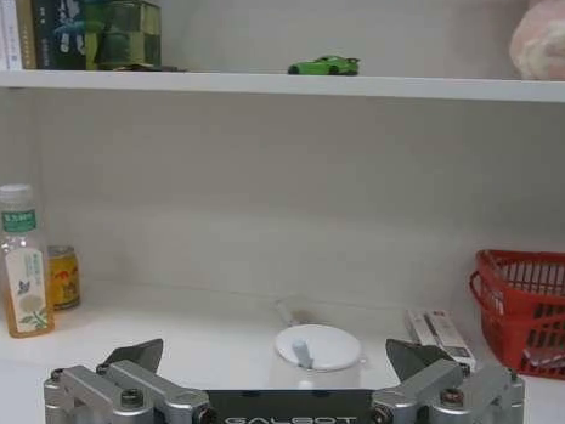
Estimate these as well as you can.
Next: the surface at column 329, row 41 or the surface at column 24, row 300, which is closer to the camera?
surface at column 24, row 300
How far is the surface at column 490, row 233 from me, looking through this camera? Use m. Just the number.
0.731
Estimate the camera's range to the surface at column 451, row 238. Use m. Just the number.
0.739
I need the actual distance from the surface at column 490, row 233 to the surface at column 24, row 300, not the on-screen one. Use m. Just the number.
0.668
